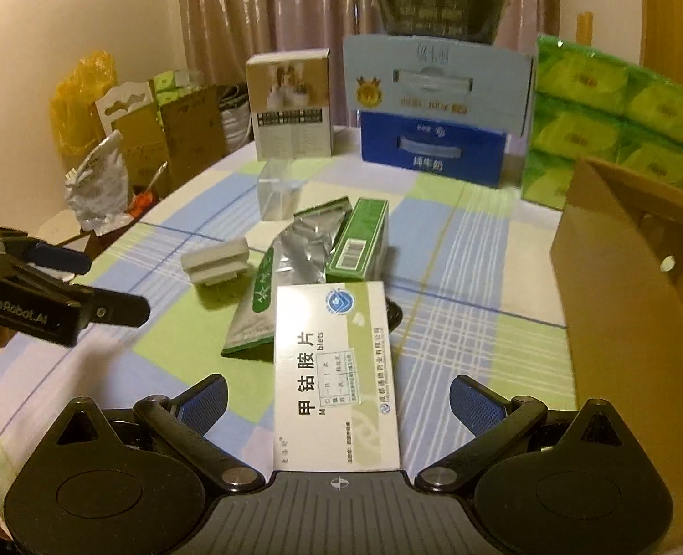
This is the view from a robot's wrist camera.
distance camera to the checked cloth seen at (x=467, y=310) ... 289 mm
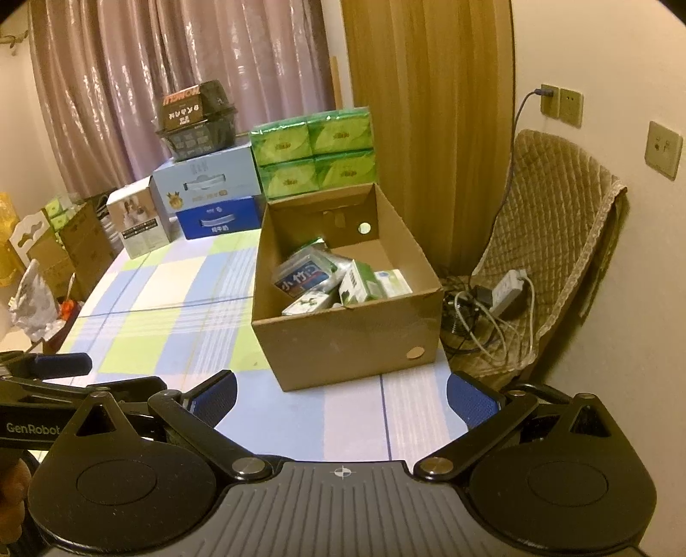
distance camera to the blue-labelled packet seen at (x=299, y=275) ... 481 mm
